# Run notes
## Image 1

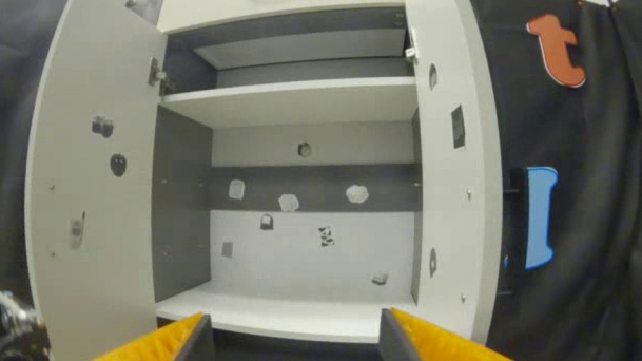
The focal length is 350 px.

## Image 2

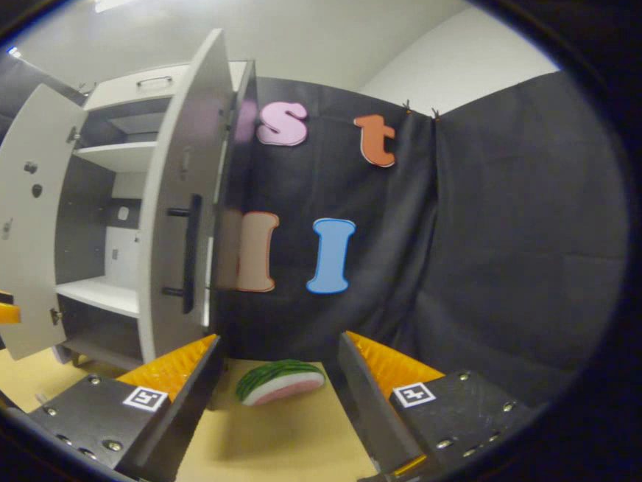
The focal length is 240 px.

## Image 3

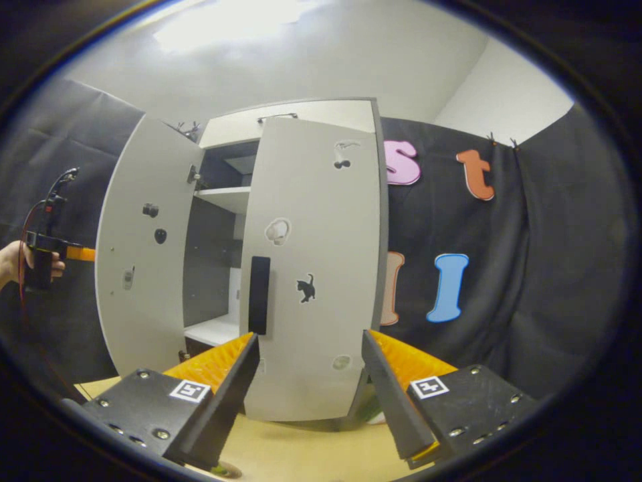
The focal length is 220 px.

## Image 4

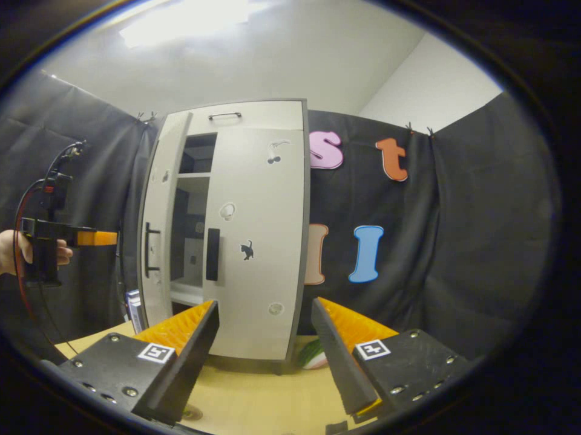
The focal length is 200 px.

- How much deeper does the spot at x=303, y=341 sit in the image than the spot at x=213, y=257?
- 12.9 in
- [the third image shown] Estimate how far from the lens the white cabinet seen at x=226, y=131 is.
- 20.6 in
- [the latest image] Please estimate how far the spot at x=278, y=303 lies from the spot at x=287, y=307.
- 1.1 in
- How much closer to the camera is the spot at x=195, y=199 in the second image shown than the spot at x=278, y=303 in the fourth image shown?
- 9.7 in
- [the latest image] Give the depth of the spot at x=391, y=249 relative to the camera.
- 35.8 in
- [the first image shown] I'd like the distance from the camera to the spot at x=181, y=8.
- 22.4 in
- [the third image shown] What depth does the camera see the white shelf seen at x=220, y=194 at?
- 20.8 in
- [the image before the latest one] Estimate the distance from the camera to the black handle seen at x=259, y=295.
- 14.9 in
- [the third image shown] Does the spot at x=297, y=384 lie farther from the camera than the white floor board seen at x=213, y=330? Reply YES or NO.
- NO
